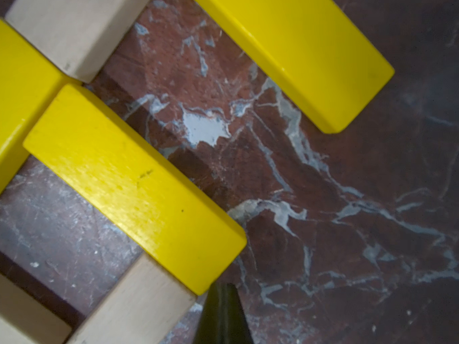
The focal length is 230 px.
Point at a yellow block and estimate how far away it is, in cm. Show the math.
Location: (81, 139)
Edges: (46, 110), (227, 265)
Apparent size = √((227 - 46)² + (265 - 110)²) = 238 px
Real size ≈ 9.0 cm
Distance = focal length · real size / apparent size = 230 · 9.0 / 238 = 8.7 cm
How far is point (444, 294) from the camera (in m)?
0.112
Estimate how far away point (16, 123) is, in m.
0.086
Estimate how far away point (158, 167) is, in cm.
8.8
